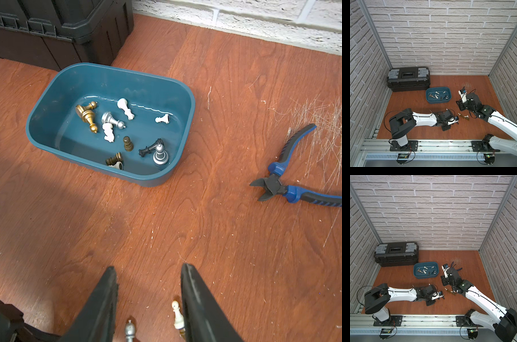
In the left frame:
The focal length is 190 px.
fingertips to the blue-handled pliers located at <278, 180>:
25.2 cm
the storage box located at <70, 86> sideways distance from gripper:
15.5 cm left
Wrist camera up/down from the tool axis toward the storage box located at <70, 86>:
Up
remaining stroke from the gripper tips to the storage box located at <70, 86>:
32.0 cm
